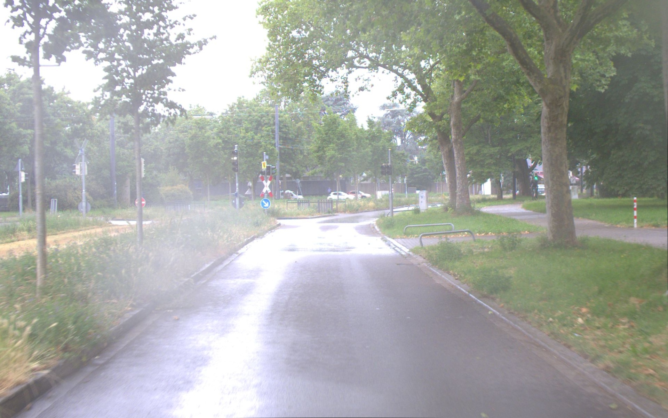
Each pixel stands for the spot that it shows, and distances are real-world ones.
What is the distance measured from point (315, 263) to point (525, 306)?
35.2 ft

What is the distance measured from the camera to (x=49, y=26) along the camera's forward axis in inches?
533

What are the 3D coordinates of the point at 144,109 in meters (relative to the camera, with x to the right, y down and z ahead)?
(-3.18, -1.61, 20.28)

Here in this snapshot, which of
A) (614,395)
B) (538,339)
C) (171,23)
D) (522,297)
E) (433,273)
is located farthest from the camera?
(433,273)

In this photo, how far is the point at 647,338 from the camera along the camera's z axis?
11186 mm

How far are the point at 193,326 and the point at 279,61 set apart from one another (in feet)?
130

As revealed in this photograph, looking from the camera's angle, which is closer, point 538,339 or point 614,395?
point 614,395

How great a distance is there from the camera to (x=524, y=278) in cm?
1905

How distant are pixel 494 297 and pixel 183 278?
457 cm

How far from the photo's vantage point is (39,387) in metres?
8.50

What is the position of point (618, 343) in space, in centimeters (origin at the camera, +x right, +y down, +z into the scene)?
(274, 132, 1142)

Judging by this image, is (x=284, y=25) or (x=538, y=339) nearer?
(x=538, y=339)

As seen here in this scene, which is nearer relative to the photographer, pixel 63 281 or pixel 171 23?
pixel 63 281

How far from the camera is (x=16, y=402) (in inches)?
313

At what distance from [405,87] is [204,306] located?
41434mm

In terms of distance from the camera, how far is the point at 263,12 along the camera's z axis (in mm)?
53611

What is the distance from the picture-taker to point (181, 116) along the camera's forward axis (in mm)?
20593

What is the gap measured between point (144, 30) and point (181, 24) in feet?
2.76

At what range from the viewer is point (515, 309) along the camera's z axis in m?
14.9

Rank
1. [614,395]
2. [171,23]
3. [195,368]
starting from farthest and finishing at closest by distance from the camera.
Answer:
[171,23]
[195,368]
[614,395]

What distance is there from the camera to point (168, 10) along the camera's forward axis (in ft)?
66.9

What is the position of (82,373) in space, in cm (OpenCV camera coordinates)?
(-208, 139, 993)

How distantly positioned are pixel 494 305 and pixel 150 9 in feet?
25.5
